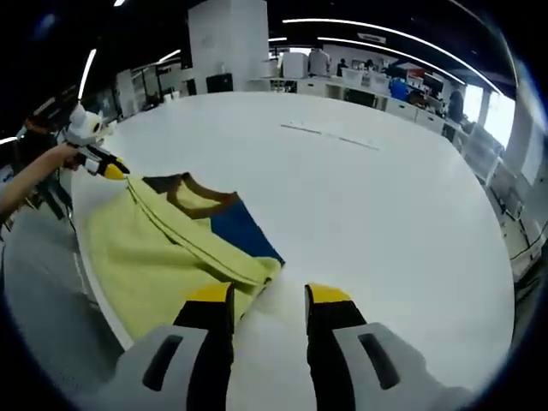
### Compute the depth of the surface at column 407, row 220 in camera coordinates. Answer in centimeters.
21.6

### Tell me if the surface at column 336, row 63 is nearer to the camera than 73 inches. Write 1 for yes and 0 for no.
0

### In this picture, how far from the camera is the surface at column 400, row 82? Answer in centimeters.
135.7

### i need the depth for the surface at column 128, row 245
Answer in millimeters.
190

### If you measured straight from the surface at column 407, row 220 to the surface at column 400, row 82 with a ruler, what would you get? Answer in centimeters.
231.8

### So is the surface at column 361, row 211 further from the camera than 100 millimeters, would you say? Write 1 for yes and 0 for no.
1

